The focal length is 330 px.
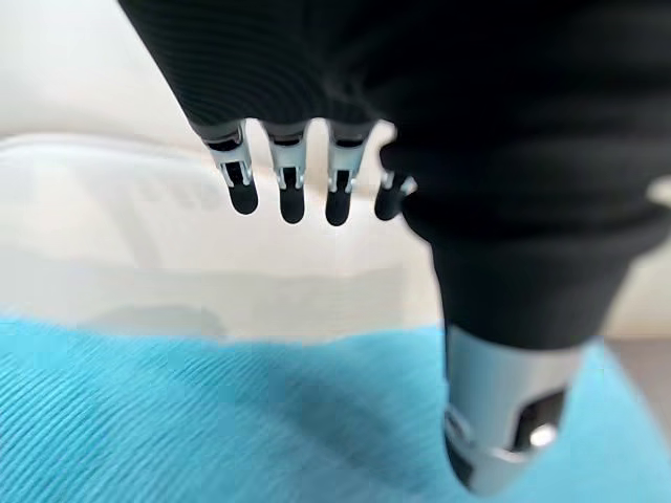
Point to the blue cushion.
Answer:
(210, 418)

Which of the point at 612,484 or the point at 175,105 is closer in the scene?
the point at 612,484

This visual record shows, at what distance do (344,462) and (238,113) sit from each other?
0.121 m

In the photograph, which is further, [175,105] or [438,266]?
[175,105]

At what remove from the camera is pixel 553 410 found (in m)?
0.068

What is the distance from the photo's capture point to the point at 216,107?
0.282ft

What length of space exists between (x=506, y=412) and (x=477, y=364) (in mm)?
13

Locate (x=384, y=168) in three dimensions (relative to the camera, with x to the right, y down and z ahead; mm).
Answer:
(9, -21, 68)

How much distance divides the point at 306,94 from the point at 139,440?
0.380ft

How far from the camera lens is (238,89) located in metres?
0.076

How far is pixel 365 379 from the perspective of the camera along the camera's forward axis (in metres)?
0.153

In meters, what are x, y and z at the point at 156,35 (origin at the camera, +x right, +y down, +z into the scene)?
(-0.036, -0.046, 0.064)

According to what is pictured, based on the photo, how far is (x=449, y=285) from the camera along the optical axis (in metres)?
0.065

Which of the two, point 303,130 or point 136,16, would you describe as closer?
point 136,16

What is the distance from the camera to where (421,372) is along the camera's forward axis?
0.513ft

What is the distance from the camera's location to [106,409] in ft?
0.360

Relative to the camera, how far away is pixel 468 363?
2.71 inches

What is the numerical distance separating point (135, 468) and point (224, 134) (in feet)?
0.383
